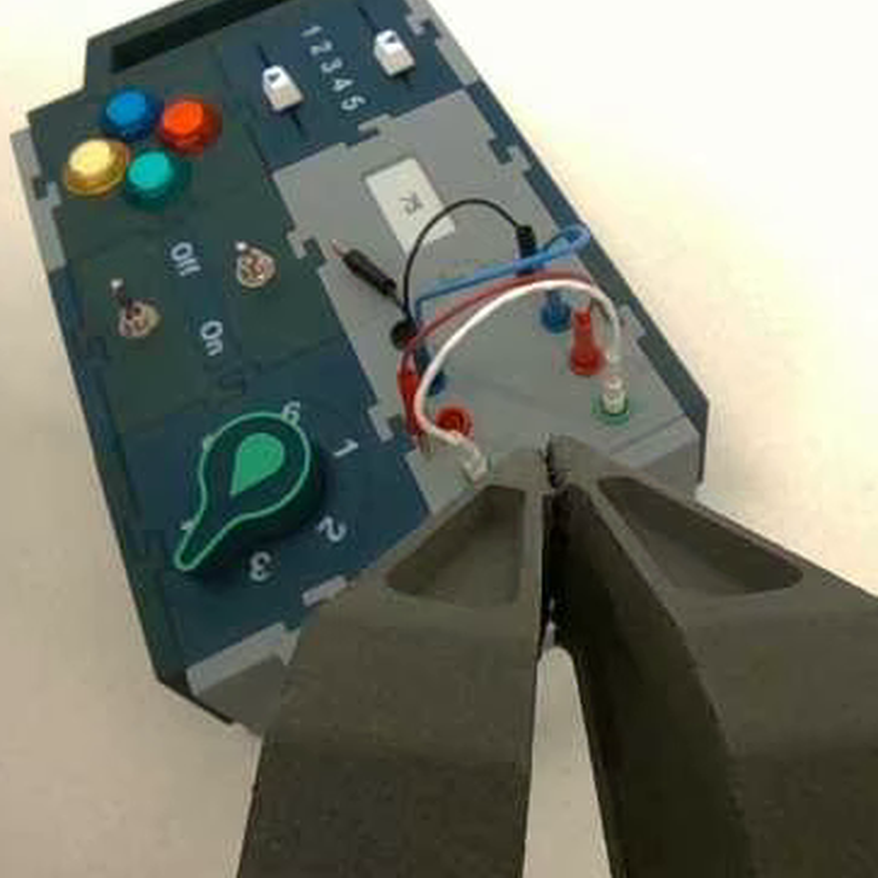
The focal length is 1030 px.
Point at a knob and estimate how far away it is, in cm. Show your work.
Pixel: (250, 494)
Opposite edges: (188, 514), (319, 445)
Size in the image = sqrt((319 - 188)^2 + (514 - 445)^2) = 148 px
Actual size ≈ 5.1 cm
Distance = focal length * actual size / size in the image = 1030 * 5.1 / 148 = 35.5 cm
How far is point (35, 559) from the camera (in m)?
0.48
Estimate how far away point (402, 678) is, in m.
0.08
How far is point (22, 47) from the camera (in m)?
0.67
